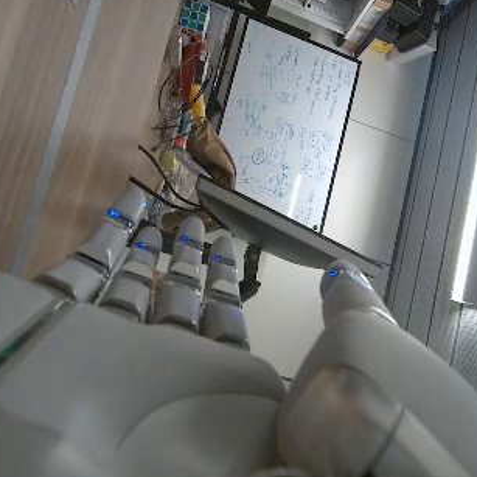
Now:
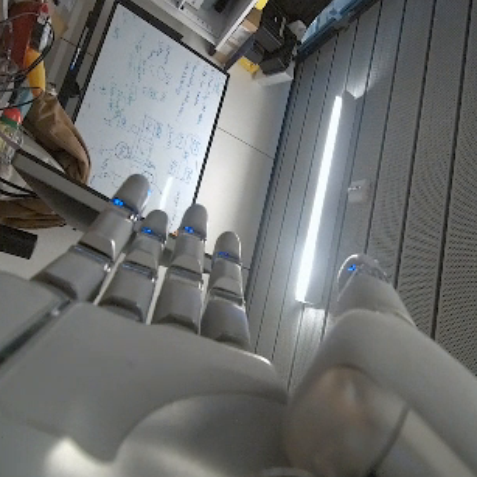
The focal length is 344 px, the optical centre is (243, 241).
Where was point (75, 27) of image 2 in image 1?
[214, 51]
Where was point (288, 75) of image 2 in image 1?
[429, 46]
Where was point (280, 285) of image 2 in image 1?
[429, 283]
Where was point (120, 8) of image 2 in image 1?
[251, 23]
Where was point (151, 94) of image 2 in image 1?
[282, 97]
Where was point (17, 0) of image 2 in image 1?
[184, 45]
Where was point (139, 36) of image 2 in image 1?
[269, 45]
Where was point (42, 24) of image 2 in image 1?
[203, 60]
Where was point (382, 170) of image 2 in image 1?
out of view
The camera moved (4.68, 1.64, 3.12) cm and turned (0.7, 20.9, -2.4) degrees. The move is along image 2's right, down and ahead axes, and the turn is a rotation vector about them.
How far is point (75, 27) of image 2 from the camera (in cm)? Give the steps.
Match in image 1: (214, 51)
Lens distortion: small, but non-square pixels can throw off triangulation
Depth by eye ≈ 180.8 cm
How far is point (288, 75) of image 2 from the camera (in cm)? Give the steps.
Match in image 1: (429, 46)
Lens distortion: small, but non-square pixels can throw off triangulation
Depth by eye ≈ 250.5 cm
